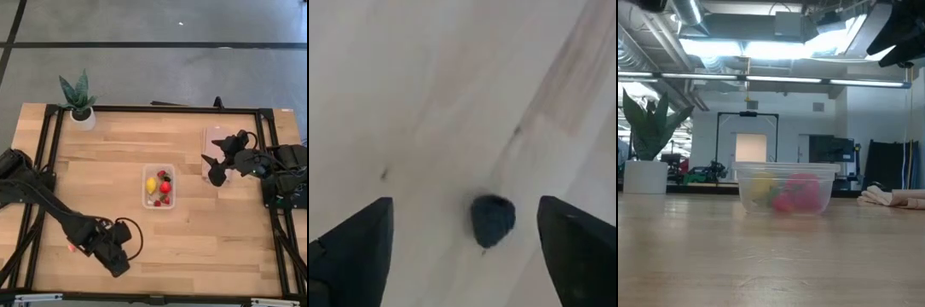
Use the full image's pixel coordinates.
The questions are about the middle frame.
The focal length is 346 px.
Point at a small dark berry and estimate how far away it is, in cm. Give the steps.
Pixel: (491, 221)
Endpoints: (490, 195), (495, 245)
Size in pixels = √((495 - 490)² + (245 - 195)²) = 50 px
Actual size ≈ 2.7 cm
Depth = focal length × actual size / size in pixels = 346 × 2.7 / 50 = 18.7 cm
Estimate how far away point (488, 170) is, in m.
0.186
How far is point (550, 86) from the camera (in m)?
0.192
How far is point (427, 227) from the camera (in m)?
0.179
